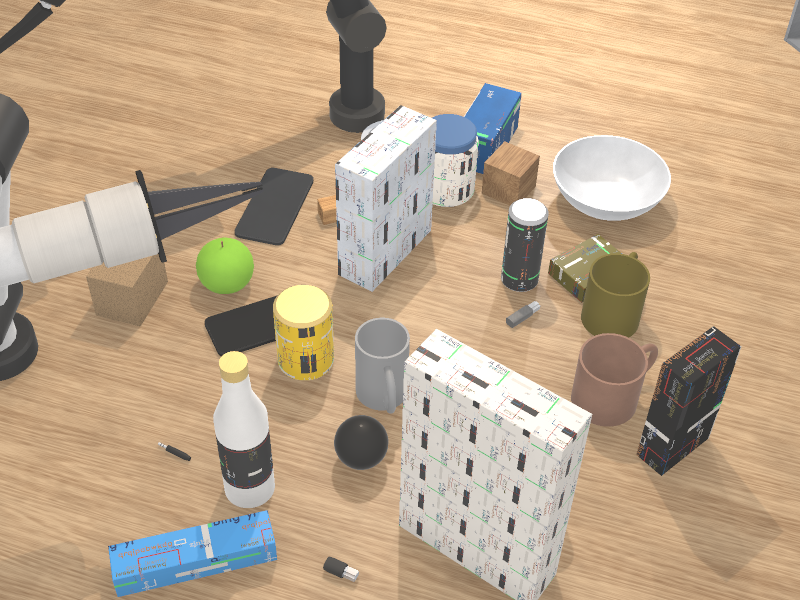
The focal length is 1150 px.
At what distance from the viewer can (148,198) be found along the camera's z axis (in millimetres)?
1220

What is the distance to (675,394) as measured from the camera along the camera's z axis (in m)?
1.305

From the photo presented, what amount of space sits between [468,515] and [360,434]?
0.187 metres

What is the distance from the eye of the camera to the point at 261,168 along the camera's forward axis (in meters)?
1.786

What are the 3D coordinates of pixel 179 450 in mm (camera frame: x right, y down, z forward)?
(-269, 184, 1408)

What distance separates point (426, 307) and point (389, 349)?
5.34 inches

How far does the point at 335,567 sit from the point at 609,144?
82.2 centimetres

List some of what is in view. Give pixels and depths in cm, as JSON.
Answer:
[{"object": "cube", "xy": [327, 209], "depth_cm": 168.1}]

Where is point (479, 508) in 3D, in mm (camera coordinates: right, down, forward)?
(84, 219, 1214)

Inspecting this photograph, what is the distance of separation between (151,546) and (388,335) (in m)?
0.389

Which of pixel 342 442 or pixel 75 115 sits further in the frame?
pixel 75 115

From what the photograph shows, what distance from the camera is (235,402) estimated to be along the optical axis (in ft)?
4.065

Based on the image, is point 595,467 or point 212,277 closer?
point 595,467

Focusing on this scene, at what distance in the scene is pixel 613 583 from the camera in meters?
1.302

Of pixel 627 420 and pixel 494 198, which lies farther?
pixel 494 198

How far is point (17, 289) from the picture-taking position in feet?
4.807

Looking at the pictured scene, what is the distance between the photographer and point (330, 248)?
1667 millimetres

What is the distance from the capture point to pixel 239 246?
1.570 metres
